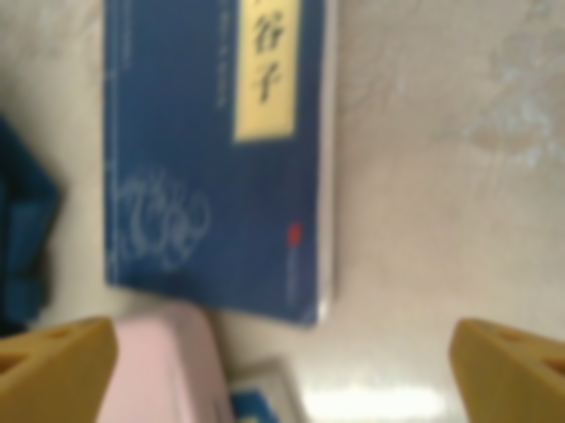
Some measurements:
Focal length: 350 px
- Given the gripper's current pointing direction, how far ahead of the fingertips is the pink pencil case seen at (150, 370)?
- Around 35 mm.
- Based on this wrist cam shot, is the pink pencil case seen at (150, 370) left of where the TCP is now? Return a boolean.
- True
